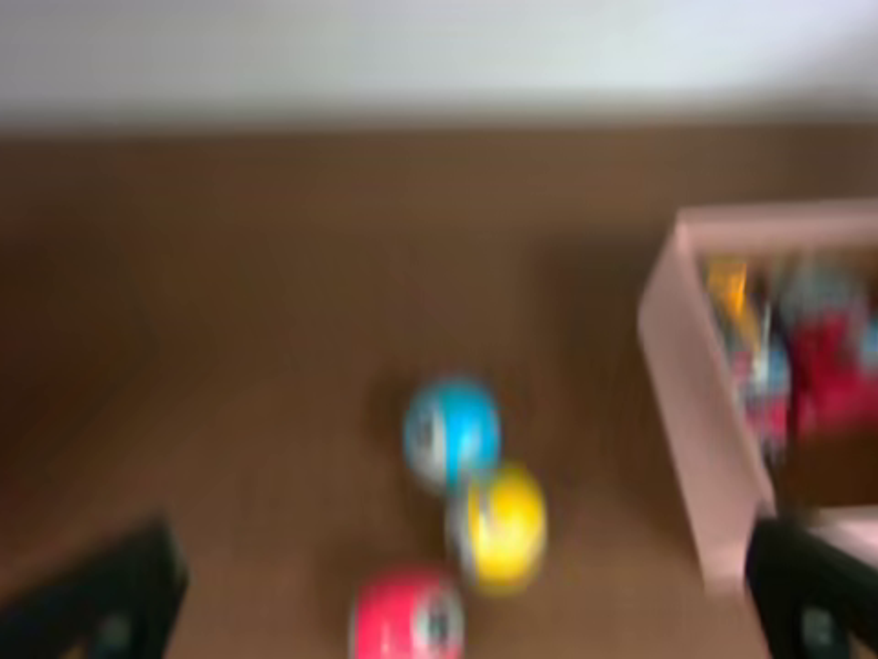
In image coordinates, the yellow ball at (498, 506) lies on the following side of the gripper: right.
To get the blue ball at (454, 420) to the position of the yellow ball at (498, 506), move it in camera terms 2.4cm to the right, 4.2cm down and 2.6cm back.
